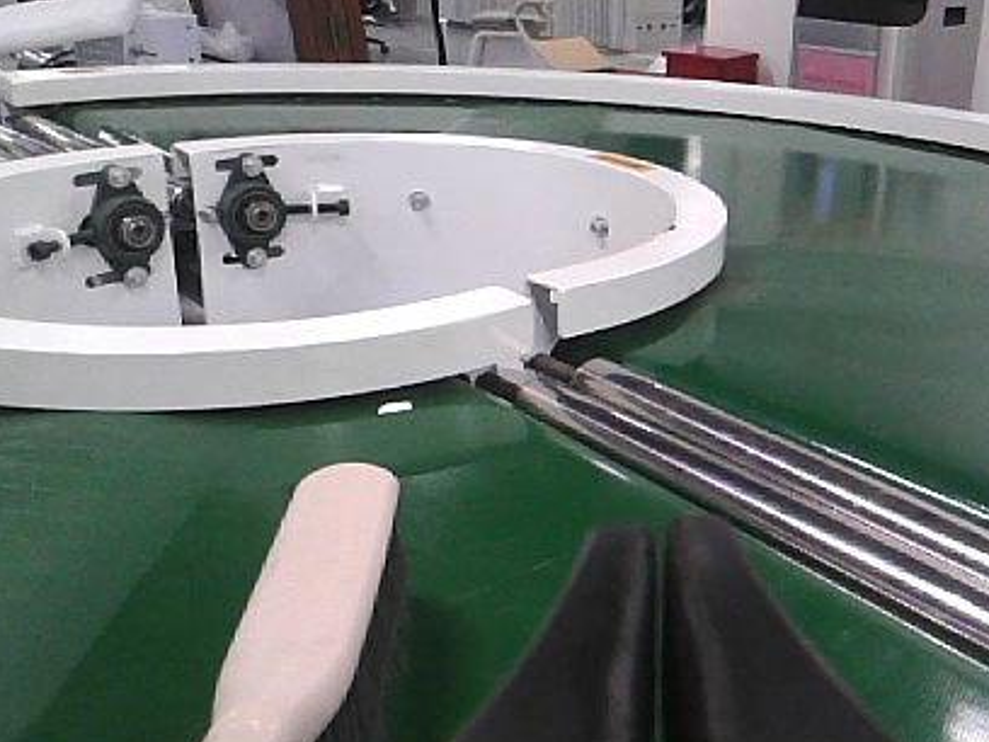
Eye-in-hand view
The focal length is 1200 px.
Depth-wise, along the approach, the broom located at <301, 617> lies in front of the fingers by 19 centimetres.
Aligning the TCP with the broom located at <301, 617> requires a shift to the left.
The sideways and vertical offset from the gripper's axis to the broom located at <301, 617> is 10 centimetres left and 14 centimetres down.
